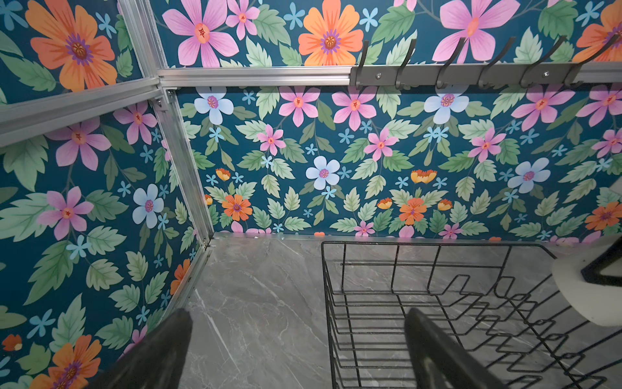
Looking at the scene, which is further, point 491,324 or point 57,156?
point 491,324

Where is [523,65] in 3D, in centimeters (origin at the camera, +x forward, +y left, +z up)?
(39.1, -40.1, 22.0)

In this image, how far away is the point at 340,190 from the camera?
0.578m

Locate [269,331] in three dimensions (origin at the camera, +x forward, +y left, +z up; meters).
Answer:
(0.421, 0.061, -0.246)

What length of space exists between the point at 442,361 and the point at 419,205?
0.586m

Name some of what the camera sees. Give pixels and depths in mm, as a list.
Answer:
- hook rail (471,72): 401 mm

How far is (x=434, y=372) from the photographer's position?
0.078m

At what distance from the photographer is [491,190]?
552 mm

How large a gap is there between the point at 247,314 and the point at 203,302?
0.342ft

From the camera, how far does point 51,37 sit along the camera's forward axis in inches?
11.02

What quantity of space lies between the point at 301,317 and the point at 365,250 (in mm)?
243

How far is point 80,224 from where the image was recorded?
32.7cm

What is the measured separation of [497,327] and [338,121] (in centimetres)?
50.5

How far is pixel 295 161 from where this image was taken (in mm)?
543

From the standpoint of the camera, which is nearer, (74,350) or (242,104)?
(74,350)

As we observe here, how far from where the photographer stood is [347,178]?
0.559m

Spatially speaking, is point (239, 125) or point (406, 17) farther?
point (239, 125)

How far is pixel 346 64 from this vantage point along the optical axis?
0.428 m
